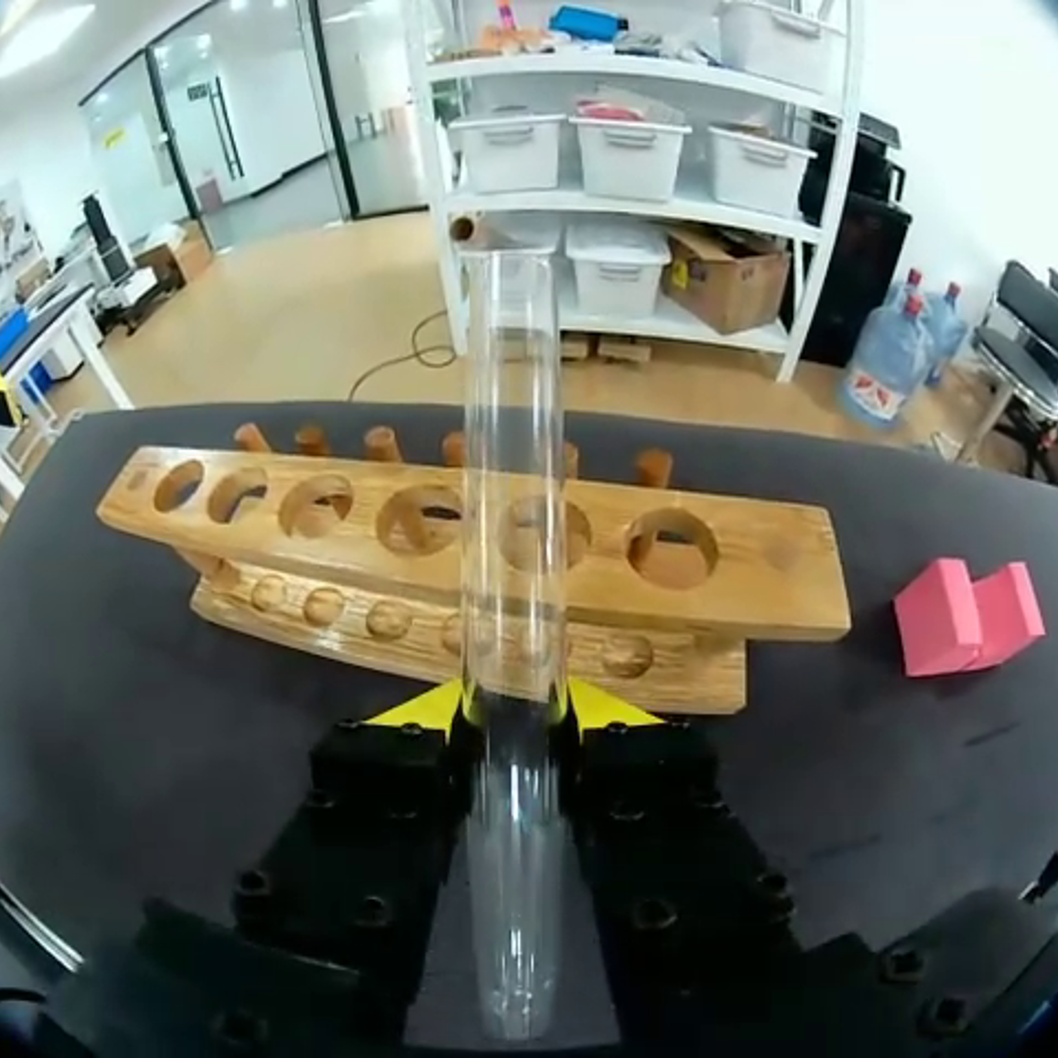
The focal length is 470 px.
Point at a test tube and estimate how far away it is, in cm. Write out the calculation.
Location: (516, 516)
Opposite edges: (463, 644), (565, 644)
Apparent span = 565 - 463 = 102 px
Real span: about 2.0 cm
Distance = focal length * real span / apparent span = 470 * 2.0 / 102 = 9.2 cm
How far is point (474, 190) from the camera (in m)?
1.08
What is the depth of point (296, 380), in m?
1.61
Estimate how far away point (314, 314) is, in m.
1.90
